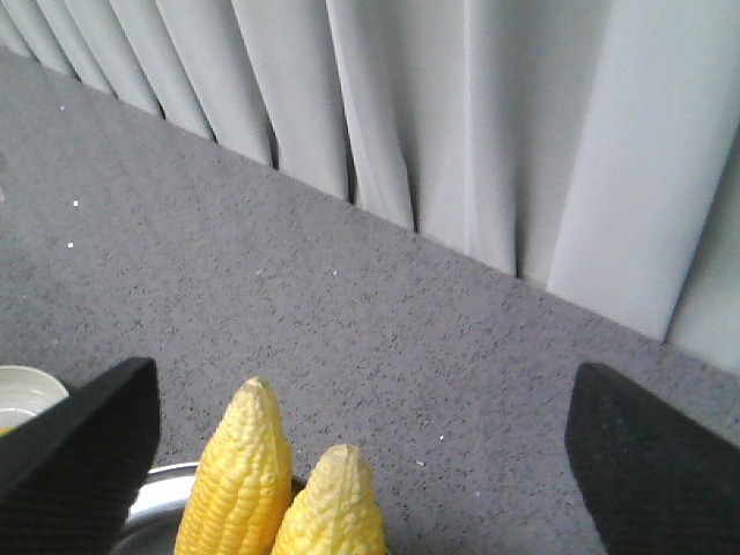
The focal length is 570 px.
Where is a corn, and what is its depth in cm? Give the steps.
Position in the image: (239, 497)
Edges: (200, 461), (290, 489)
Size in the image = √((290 − 200)² + (489 − 461)²) = 94 px
Physical size ≈ 3.9 cm
Depth = focal length × physical size ÷ size in the image = 570 × 3.9 ÷ 94 = 23.6 cm
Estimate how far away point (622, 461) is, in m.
0.090
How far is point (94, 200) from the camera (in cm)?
70.0
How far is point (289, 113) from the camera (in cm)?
58.4
